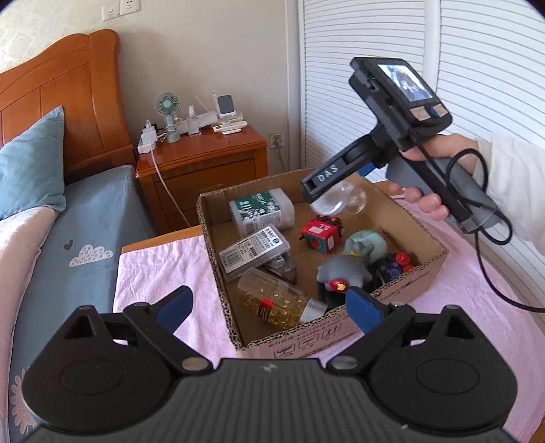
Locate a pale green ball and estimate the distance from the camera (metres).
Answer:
[370,240], 0.312 metres

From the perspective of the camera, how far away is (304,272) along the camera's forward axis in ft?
1.03

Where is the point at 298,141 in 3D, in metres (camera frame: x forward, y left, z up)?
(1.341, -0.157, 0.482)

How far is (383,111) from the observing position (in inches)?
6.34

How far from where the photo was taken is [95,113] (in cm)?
72.3

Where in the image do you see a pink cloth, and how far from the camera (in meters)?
(164, 273), 0.342 meters

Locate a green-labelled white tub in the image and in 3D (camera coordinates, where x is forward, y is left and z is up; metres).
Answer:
[261, 213], at (0.347, 0.012, 0.021)

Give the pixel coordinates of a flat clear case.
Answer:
(254,252)

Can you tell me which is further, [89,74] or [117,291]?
[89,74]

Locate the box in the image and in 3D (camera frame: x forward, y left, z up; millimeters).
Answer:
[341, 336], at (243, -75, -113)

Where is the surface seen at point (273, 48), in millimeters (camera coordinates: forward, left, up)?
(1002, -16, 868)

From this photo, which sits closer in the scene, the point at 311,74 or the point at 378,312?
the point at 378,312

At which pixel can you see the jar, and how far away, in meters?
[337,201], 0.254 meters

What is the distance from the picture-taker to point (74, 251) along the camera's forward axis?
1.646 ft

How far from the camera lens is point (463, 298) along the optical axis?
0.883ft

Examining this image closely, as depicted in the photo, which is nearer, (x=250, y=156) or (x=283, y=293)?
(x=283, y=293)

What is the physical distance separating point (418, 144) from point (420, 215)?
0.985 feet

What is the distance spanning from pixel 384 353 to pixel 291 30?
4.352ft

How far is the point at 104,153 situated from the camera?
2.668 feet

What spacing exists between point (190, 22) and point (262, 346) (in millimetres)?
1210

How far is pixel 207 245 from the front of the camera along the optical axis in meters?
0.28

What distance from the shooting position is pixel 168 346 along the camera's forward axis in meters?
0.07

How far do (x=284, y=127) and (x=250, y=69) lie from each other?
374 millimetres
